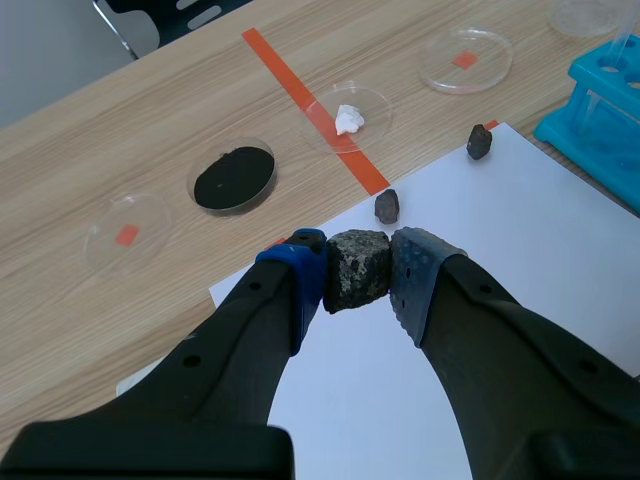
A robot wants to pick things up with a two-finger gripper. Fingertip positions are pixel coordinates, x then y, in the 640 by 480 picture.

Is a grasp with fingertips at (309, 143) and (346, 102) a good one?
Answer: No

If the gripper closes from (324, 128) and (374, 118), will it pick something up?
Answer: Yes

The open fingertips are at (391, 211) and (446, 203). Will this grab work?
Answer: No

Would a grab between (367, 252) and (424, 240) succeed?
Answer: No

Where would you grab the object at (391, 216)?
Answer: [[363, 213], [412, 207]]

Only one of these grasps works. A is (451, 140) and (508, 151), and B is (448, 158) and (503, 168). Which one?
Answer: A

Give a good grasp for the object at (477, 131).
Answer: [[455, 142], [502, 152]]

